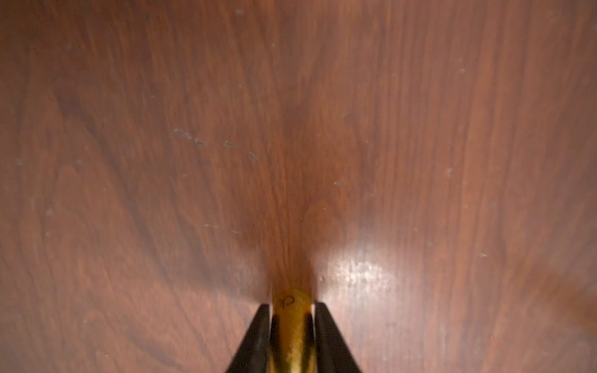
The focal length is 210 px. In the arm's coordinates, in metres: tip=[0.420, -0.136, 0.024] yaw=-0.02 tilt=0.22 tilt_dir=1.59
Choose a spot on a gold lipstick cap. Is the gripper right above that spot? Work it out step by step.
Gold lipstick cap: pixel (293, 323)
Spot straight below the gripper: (294, 310)
Error right in the image ≈ 0.000 m
Error up in the image ≈ 0.006 m (as if seen from straight overhead; perspective puts the point's pixel below the landing spot)
Image right, in the arm's axes = (cos(yaw), sin(yaw)) = (cos(-0.02), sin(-0.02)) = (1.000, -0.020)
Image up, in the arm's axes = (-sin(yaw), cos(yaw)) = (0.020, 1.000)
Move = error right × image right + error up × image up = 0.000 × (1.000, -0.020) + 0.006 × (0.020, 1.000) = (0.000, 0.006) m
Goal = tip + move = (0.420, -0.136) + (0.000, 0.006) = (0.420, -0.130) m
Distance to move = √(0.000² + 0.006²) = 0.006 m
Lined up (within 0.02 m)? 0.006 < 0.02, so yes
